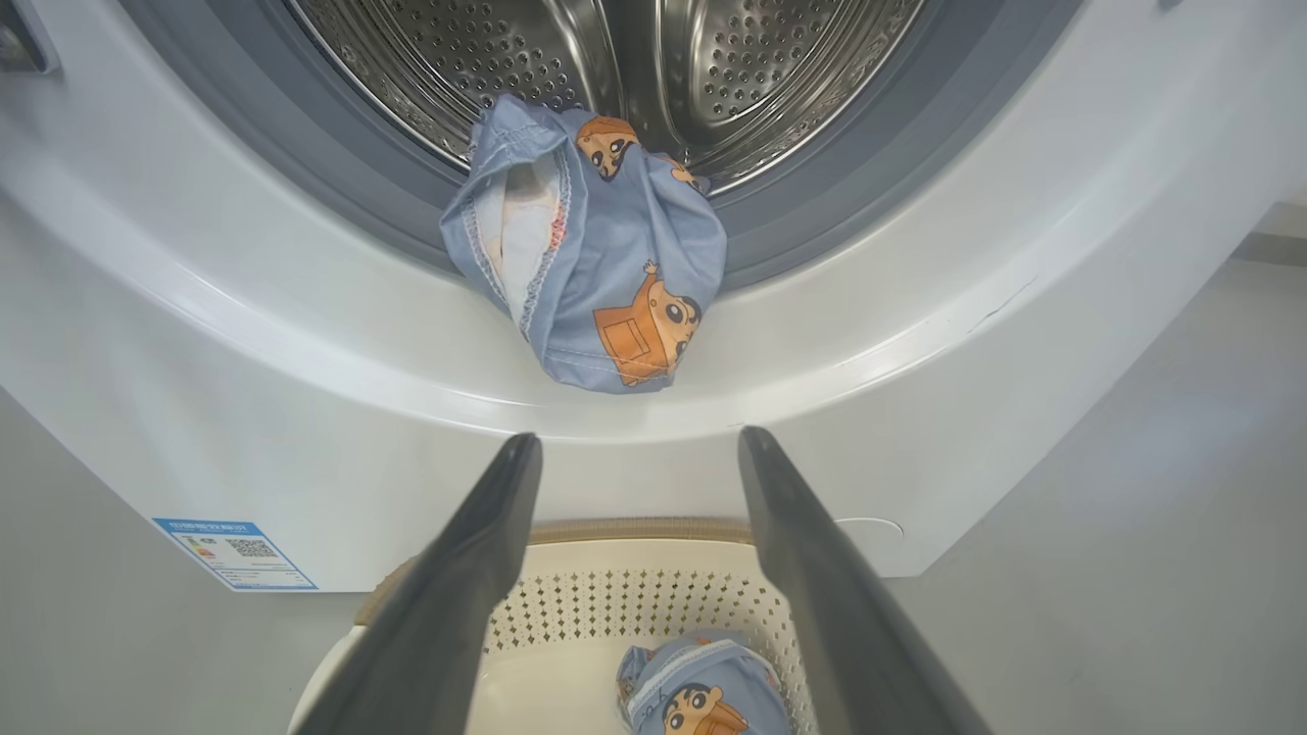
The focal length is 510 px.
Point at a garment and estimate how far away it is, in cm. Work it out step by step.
Position in the image: (583, 233)
Edges: (453, 202), (715, 295)
Size in pixels = sqrt((715 - 453)^2 + (295 - 202)^2) = 278 px
Actual size: about 11.4 cm
Distance from the camera = focal length * actual size / size in pixels = 510 * 11.4 / 278 = 20.9 cm
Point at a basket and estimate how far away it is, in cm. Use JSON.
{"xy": [615, 593], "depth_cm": 36.3}
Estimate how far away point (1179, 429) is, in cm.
59.1
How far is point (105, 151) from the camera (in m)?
0.17
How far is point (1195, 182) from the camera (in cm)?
18.9
